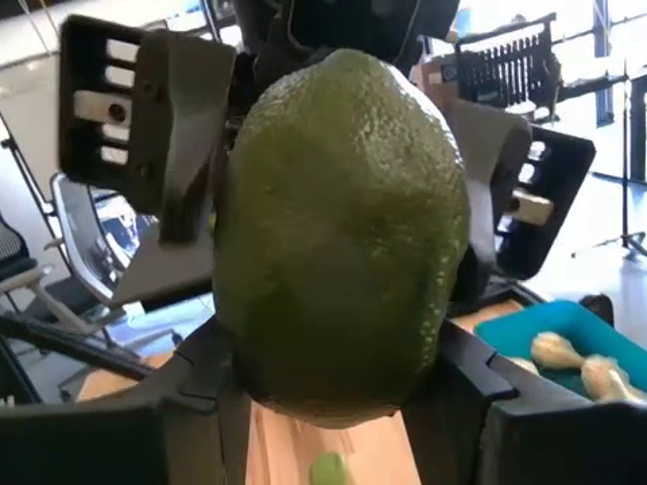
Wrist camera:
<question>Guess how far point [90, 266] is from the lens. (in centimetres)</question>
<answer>192.8 cm</answer>
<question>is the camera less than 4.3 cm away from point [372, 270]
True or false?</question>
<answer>False</answer>
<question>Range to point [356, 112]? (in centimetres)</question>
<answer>7.6 cm</answer>
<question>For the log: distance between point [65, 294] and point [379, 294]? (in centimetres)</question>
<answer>221.4 cm</answer>
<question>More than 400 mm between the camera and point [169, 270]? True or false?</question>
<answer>True</answer>
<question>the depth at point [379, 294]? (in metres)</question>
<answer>0.078 m</answer>
